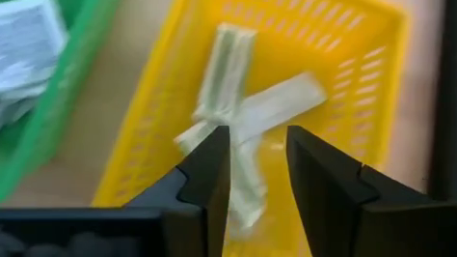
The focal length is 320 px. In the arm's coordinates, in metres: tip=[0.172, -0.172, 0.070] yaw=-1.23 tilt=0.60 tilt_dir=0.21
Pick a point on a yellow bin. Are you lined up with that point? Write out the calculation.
Yellow bin: pixel (353, 5)
Where the gripper would land, going straight down: (241, 151)
Error right in the picture ≈ 0.054 m
Error up in the picture ≈ 0.073 m
Picture right, in the arm's axes = (cos(yaw), sin(yaw)) = (cos(-1.23), sin(-1.23)) = (0.334, -0.942)
Picture up, in the arm's axes = (-sin(yaw), cos(yaw)) = (0.942, 0.334)
Move = error right * picture right + error up * picture up = 0.054 * (0.334, -0.942) + 0.073 * (0.942, 0.334) = (0.087, -0.026) m
Target = tip + move = (0.172, -0.172) + (0.087, -0.026) = (0.259, -0.198) m
Length of the move = sqrt(0.087^2 + (-0.026)^2) = 0.091 m
Lined up (within 0.02 m)? 0.091 >= 0.02, so no
